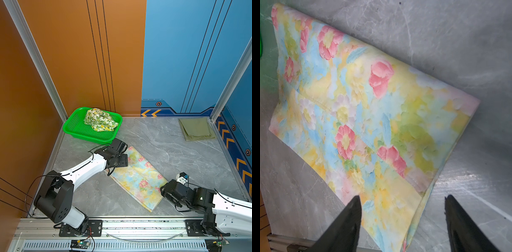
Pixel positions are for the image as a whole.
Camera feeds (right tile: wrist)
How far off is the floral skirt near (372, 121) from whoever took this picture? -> The floral skirt near (372, 121) sits about 0.157 meters away.
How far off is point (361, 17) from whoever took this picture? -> Point (361, 17) sits about 0.179 meters away.
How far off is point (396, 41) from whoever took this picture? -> Point (396, 41) sits about 0.152 meters away.
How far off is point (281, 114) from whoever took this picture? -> Point (281, 114) sits about 0.331 meters away.
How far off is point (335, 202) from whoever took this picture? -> Point (335, 202) sits about 0.273 meters away.
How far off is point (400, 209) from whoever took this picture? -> Point (400, 209) sits about 0.147 meters away.
